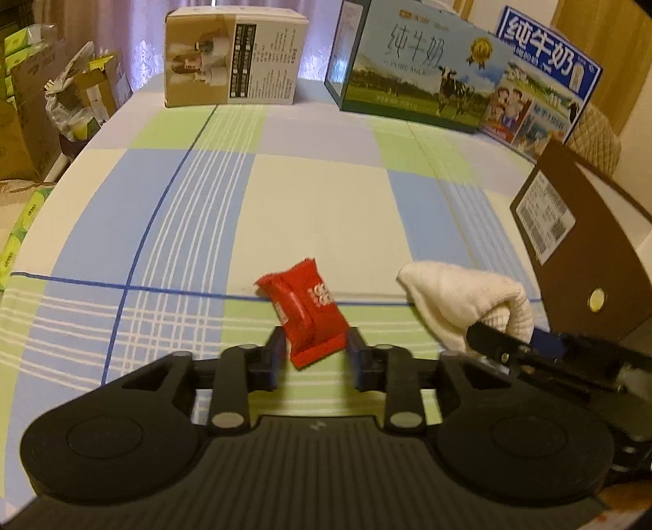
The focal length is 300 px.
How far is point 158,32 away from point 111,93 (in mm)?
604

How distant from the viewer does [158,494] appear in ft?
0.115

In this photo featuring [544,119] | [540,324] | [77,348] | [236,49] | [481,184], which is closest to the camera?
[77,348]

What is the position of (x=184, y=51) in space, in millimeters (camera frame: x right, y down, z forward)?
(-168, -260, 287)

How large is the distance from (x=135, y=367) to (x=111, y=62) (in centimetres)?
89.4

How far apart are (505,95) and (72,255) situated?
69.6 centimetres

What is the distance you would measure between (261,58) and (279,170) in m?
0.179

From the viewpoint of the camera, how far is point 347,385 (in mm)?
173

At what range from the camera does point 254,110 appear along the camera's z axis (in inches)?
14.57

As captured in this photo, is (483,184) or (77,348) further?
(483,184)

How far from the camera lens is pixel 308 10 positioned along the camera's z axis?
3.210 ft

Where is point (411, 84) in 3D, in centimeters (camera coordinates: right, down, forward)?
(14.2, -26.7, 39.4)

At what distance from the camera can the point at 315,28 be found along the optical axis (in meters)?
1.039

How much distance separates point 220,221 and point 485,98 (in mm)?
492

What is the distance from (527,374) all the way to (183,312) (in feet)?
0.664

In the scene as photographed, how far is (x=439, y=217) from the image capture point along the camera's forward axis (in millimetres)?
299

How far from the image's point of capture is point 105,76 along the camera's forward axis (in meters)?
0.569

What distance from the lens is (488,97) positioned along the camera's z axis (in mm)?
424

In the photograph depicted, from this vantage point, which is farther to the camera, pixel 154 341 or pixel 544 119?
pixel 544 119

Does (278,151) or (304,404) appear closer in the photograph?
(304,404)

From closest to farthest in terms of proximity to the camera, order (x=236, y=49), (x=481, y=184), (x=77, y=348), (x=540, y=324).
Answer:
(x=77, y=348)
(x=540, y=324)
(x=236, y=49)
(x=481, y=184)

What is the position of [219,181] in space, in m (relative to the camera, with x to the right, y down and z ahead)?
(-0.093, -0.073, 0.267)

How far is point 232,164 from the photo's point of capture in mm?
286
